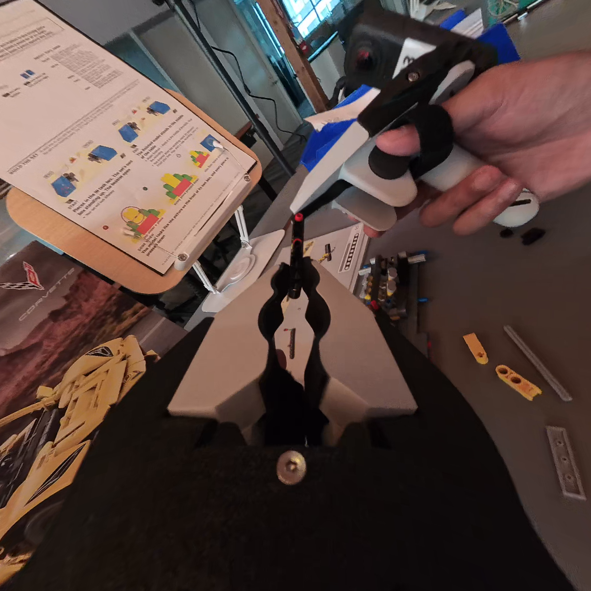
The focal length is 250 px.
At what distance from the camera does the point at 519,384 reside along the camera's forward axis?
0.507 ft

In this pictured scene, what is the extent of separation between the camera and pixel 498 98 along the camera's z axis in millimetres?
140

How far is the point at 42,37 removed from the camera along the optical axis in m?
0.396

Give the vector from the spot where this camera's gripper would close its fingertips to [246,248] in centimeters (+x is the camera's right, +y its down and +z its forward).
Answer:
(-12.0, -10.0, 45.4)

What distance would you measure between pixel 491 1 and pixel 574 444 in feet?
3.655

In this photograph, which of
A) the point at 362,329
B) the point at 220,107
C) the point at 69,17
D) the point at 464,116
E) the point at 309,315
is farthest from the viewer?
the point at 220,107

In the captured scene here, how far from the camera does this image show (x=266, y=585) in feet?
0.121

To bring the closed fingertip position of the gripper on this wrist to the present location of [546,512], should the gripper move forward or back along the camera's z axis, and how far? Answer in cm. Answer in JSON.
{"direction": "back", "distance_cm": 2.8}

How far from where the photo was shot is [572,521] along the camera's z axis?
0.119 meters

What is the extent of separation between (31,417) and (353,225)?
1.453 feet

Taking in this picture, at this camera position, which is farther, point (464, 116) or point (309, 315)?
point (464, 116)

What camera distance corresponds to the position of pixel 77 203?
0.352 metres

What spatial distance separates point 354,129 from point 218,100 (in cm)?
520.8

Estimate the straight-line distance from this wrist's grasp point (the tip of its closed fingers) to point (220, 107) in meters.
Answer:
5.211

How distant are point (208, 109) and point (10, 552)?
16.729 feet

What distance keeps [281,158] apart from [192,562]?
0.865 m

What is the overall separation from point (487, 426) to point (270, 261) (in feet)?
1.382

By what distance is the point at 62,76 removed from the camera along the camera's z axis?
388 millimetres

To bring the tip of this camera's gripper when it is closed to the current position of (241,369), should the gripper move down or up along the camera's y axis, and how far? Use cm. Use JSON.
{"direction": "down", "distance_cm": 3.7}

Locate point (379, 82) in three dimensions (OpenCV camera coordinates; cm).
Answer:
(7.3, -18.4, 21.5)

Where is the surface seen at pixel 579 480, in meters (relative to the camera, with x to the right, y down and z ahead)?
(0.141, 0.092, 0.123)

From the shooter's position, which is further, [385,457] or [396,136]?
[396,136]

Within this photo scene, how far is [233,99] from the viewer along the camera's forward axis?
167.76 inches

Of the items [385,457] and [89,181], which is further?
[89,181]

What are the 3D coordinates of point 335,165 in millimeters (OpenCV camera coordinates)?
(25, -81, 154)

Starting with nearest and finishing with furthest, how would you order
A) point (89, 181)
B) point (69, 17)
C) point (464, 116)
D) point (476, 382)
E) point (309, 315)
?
1. point (309, 315)
2. point (464, 116)
3. point (476, 382)
4. point (89, 181)
5. point (69, 17)

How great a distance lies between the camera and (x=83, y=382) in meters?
0.271
